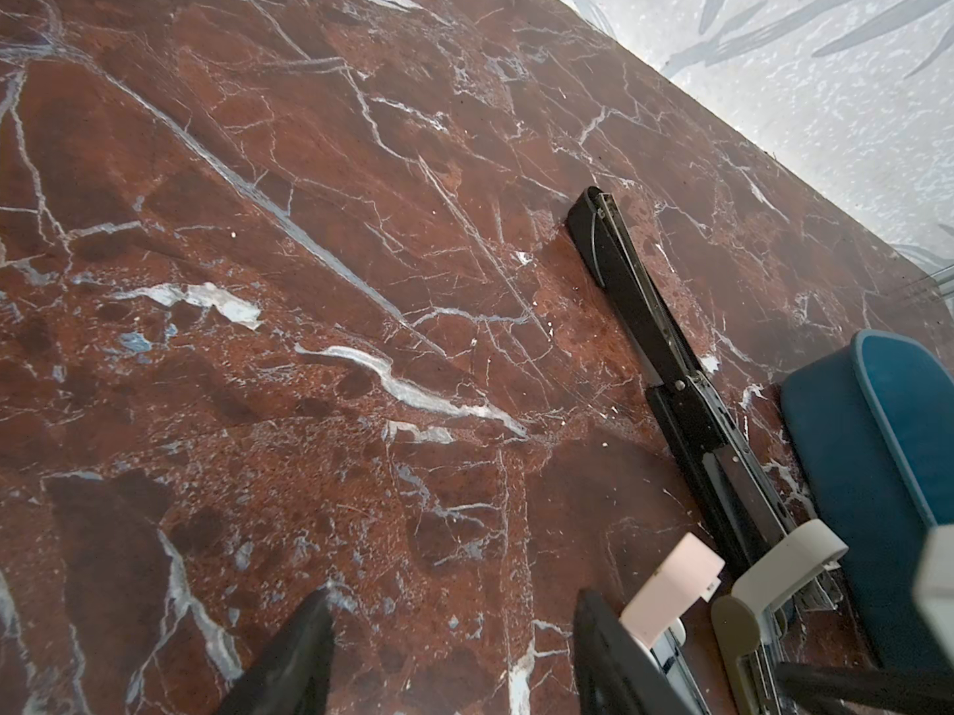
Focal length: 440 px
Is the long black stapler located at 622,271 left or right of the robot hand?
right
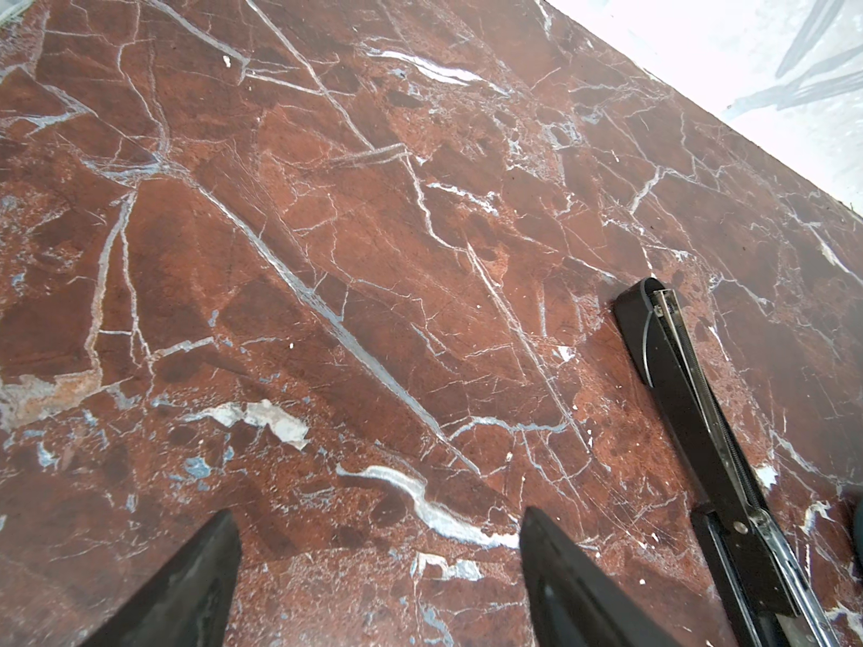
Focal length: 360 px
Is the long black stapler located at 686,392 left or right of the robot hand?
right
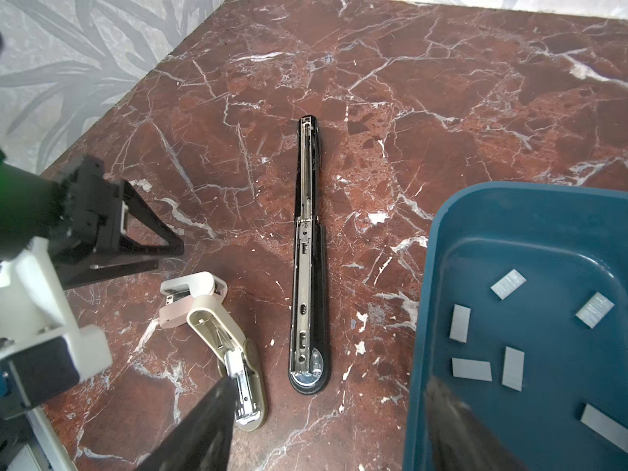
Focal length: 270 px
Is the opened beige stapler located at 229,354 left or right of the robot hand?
left
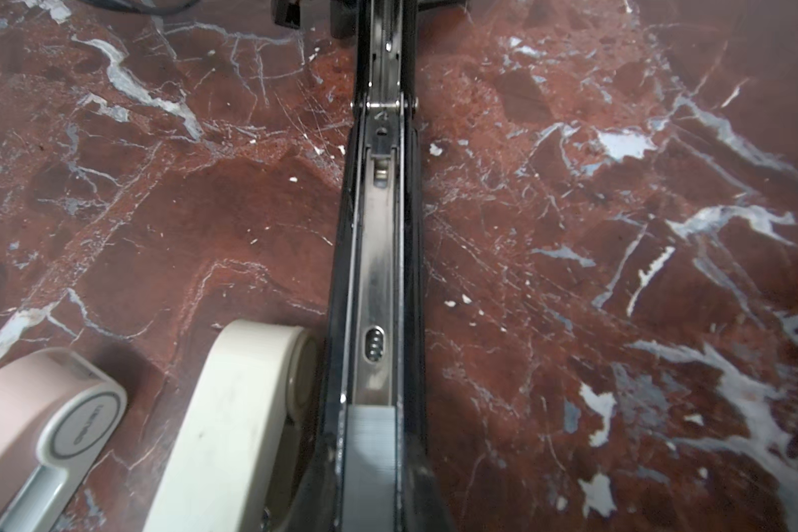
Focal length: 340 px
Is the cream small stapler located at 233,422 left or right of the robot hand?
left
